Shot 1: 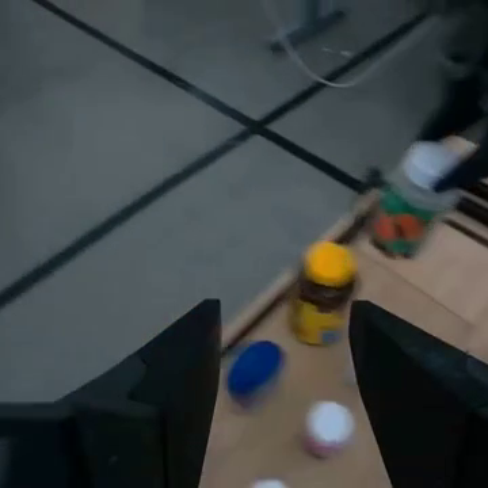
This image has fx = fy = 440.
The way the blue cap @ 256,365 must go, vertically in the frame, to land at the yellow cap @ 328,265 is up.
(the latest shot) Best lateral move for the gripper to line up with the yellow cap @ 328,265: right.
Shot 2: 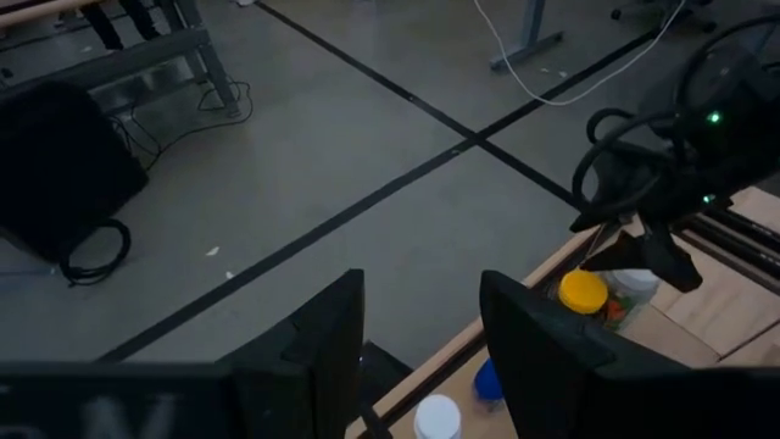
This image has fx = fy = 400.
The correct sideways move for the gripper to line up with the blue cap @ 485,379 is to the right.
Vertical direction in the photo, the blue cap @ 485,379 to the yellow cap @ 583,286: up.
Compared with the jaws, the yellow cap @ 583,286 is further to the right in the image.
